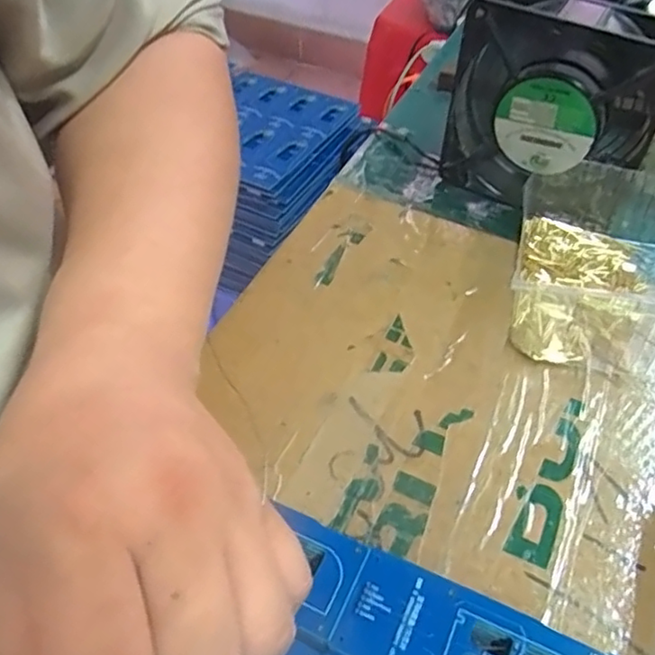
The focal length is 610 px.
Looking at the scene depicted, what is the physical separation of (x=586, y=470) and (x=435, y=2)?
111.8cm

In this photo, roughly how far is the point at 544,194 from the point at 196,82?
0.236 meters

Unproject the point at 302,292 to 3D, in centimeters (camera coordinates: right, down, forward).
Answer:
(-1.4, -2.0, 34.7)

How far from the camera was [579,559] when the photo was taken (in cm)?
24.6

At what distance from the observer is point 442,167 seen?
415mm

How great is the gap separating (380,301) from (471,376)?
68 mm

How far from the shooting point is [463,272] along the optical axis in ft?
1.174

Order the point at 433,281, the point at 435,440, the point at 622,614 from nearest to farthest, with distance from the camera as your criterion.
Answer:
the point at 622,614
the point at 435,440
the point at 433,281

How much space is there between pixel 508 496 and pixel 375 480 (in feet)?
0.196

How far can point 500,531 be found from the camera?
0.836 ft

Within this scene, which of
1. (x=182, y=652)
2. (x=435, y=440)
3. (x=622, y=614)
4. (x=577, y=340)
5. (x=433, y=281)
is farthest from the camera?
(x=433, y=281)

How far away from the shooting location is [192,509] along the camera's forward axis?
0.544 ft

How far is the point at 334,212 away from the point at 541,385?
0.568 feet

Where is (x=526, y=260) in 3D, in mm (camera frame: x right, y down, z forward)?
(117, -39, 353)

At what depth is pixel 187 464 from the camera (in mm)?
174

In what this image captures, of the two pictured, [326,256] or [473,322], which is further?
[326,256]

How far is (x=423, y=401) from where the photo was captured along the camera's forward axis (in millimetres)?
298

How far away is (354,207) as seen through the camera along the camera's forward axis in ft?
1.306

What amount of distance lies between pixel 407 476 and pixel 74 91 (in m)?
0.229

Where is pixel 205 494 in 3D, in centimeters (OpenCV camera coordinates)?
(-3.4, 4.7, 17.1)

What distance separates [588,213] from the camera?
38.7cm

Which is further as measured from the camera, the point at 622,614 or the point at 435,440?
the point at 435,440

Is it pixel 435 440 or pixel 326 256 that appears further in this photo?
pixel 326 256
